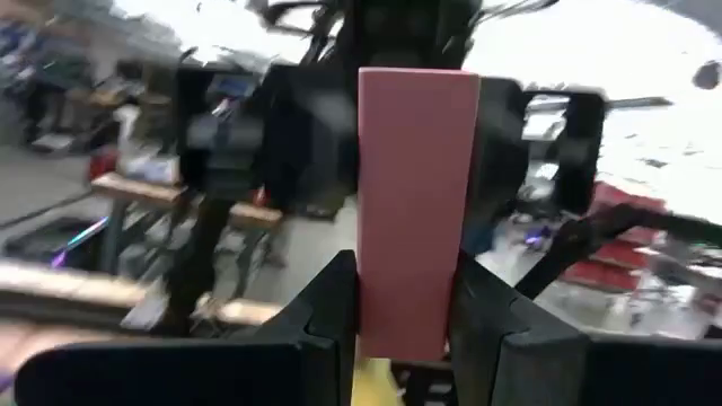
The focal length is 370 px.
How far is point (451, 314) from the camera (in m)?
0.086
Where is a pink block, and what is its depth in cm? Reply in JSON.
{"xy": [417, 103], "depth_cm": 7.1}
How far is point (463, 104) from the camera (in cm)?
7.1
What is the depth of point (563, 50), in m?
3.169
